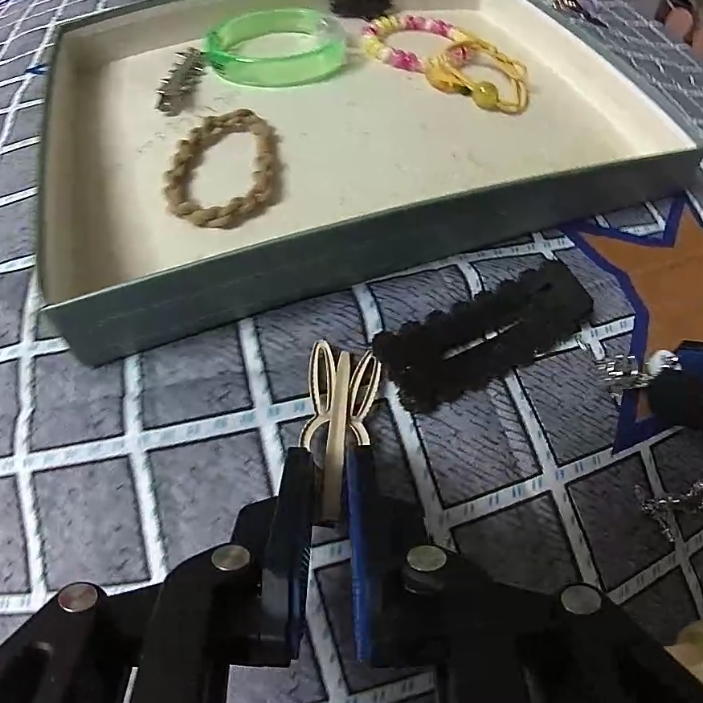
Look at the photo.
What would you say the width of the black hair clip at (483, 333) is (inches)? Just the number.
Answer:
1.1
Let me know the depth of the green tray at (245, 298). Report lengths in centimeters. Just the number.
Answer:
14.8
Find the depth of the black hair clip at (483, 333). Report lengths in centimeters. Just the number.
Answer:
15.3
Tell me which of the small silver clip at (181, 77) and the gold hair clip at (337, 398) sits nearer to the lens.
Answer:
gold hair clip
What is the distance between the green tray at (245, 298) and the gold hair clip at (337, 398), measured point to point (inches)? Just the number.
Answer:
1.6
